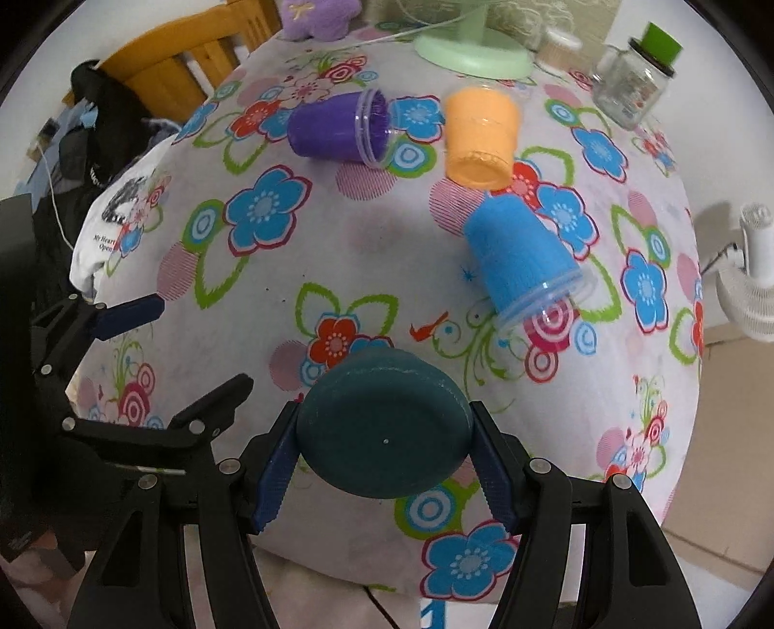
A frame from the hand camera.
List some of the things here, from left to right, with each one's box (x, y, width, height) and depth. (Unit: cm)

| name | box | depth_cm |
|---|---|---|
| purple plastic cup | [287, 89, 108, 79] | 17.8 |
| orange plastic cup | [444, 85, 77, 106] | 17.7 |
| blue plastic cup | [463, 195, 120, 134] | 15.3 |

